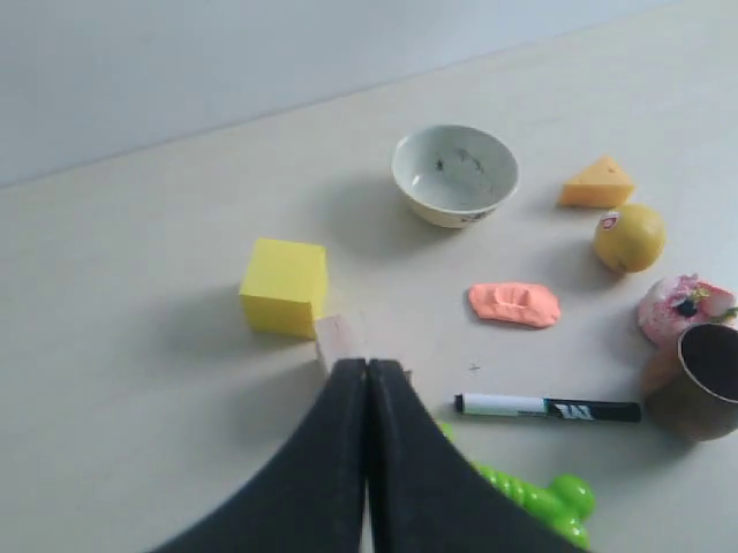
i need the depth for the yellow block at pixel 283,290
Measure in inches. 18.0 inches
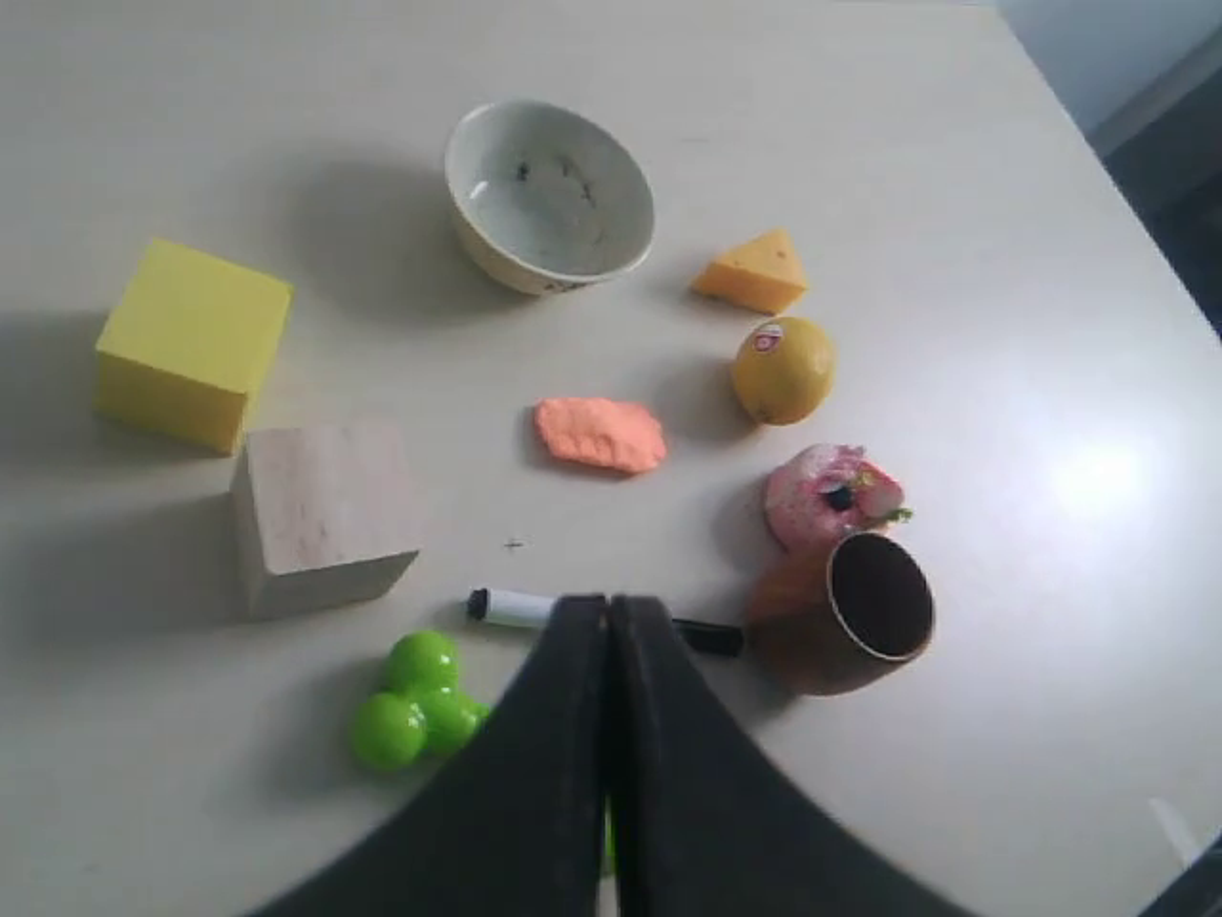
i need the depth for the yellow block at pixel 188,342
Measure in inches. 15.1 inches
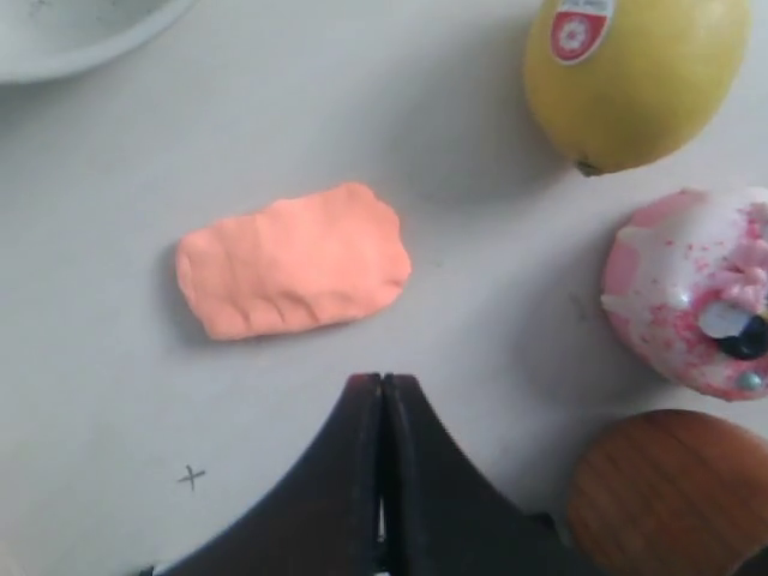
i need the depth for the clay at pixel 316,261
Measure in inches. 7.5 inches
